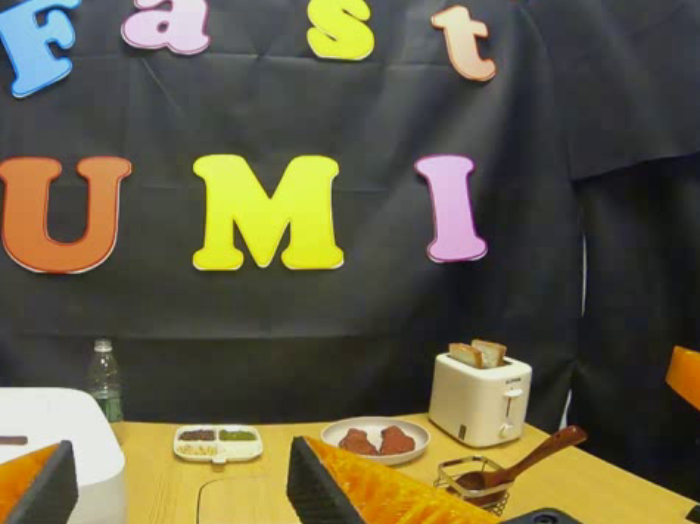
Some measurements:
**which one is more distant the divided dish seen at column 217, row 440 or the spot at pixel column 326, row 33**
The spot at pixel column 326, row 33.

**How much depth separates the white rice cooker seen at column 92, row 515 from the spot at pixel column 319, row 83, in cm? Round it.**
75 cm.

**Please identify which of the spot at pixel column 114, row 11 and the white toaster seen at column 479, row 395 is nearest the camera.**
The white toaster seen at column 479, row 395.

